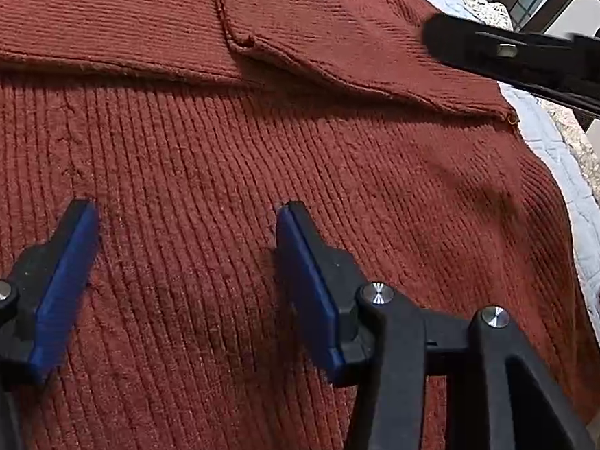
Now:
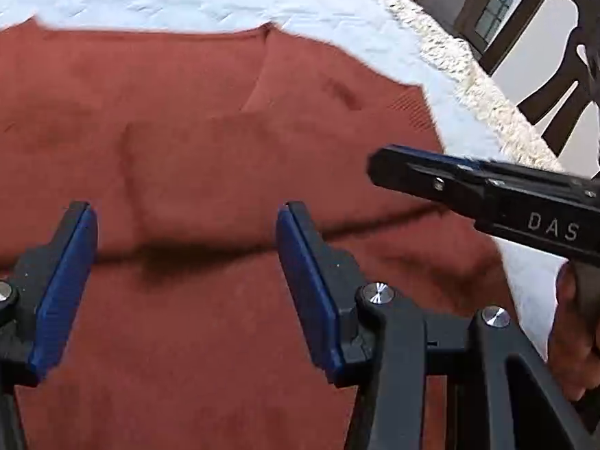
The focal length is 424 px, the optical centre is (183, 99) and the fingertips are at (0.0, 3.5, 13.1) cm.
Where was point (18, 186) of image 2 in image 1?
[101, 9]
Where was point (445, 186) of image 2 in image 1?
[513, 52]
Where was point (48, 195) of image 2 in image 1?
[132, 20]
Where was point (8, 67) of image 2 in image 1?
out of view
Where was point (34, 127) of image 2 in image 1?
out of view
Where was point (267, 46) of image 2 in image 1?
out of view
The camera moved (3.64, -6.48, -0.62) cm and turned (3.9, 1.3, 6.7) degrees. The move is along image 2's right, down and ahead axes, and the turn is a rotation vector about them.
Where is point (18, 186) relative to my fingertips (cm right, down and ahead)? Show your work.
Match in image 1: (101, 9)
Lens distortion: noticeable, but triangulation still works here
With the camera's turn undone = (101, 9) rotated by (-3.9, -1.3, -6.7) degrees = (84, 49)
Parallax in y = 49 − 186 = -137 px
Pixels from centre = 49 − 99 = -50 px
Depth = (focal length × move down − pixels from centre × move ahead) / parallax = (424 × (-6.48) − (-50) × (-0.62)) / (-137) = (-2747.52 − 31) / (-137) = -2778.52 / (-137) = 20.3 cm
Right of the camera ≈ -8.5 cm
Down from the camera ≈ 4.5 cm
Offset = (right, down, depth) − fingertips = (-8.5, 4.5, 20.3) − (0.0, 3.5, 13.1) = (-8.5, 1.0, 7.2) cm
Is that point where the fingertips would close? no
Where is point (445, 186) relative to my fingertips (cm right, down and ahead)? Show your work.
Match in image 1: (513, 52)
Lens distortion: too large to triangulate
Depth ≈ 14.5 cm
Right of the camera ≈ 10.6 cm
Down from the camera ≈ 3.5 cm
Offset = (right, down, depth) − fingertips = (10.6, 3.5, 14.5) − (0.0, 3.5, 13.1) = (10.6, 0.0, 1.4) cm
Is that point where the fingertips would close? no
